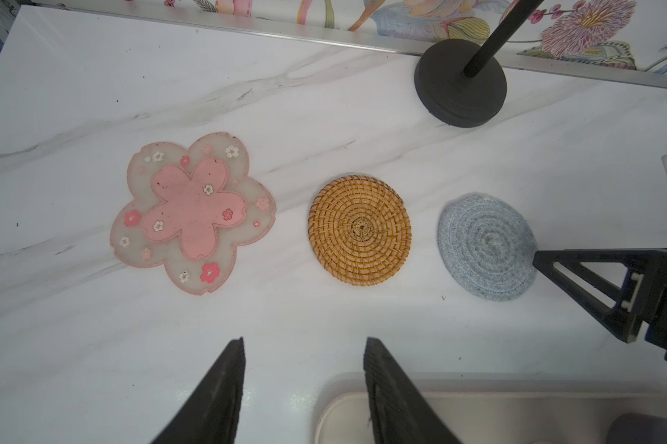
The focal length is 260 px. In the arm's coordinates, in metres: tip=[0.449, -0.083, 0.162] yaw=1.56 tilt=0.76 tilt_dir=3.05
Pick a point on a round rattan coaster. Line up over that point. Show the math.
Round rattan coaster: pixel (359, 219)
Where the gripper would land: (289, 317)
Error right in the picture: about 0.070 m
Error up in the picture: about 0.088 m
Picture right, in the arm's axes = (cos(yaw), sin(yaw)) = (cos(1.56), sin(1.56)) = (0.011, 1.000)
Picture up, in the arm's axes = (-sin(yaw), cos(yaw)) = (-1.000, 0.011)
Move = error right * picture right + error up * picture up = 0.070 * (0.011, 1.000) + 0.088 * (-1.000, 0.011) = (-0.087, 0.071) m
Goal = tip + move = (0.449, -0.083) + (-0.087, 0.071) = (0.362, -0.012) m
Distance to move = sqrt((-0.087)^2 + 0.071^2) = 0.112 m
Lined up before the move (within 0.02 m)? 0.112 >= 0.02, so no
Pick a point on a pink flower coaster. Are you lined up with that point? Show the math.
Pink flower coaster: pixel (199, 210)
Where the gripper would land: (289, 317)
Error right in the picture: about -0.092 m
Error up in the picture: about 0.095 m
Picture right, in the arm's axes = (cos(yaw), sin(yaw)) = (cos(1.56), sin(1.56)) = (0.011, 1.000)
Picture up, in the arm's axes = (-sin(yaw), cos(yaw)) = (-1.000, 0.011)
Move = error right * picture right + error up * picture up = -0.092 * (0.011, 1.000) + 0.095 * (-1.000, 0.011) = (-0.096, -0.091) m
Goal = tip + move = (0.449, -0.083) + (-0.096, -0.091) = (0.353, -0.174) m
Distance to move = sqrt((-0.096)^2 + (-0.091)^2) = 0.132 m
Lined up (within 0.02 m)? 0.132 >= 0.02, so no
